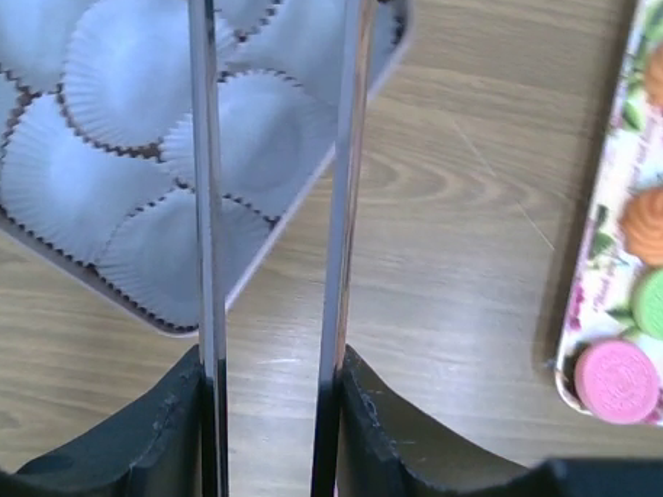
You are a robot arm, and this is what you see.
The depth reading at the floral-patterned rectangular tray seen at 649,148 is 296 millimeters.
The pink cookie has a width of 47 millimeters.
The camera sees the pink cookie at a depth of 302 millimeters.
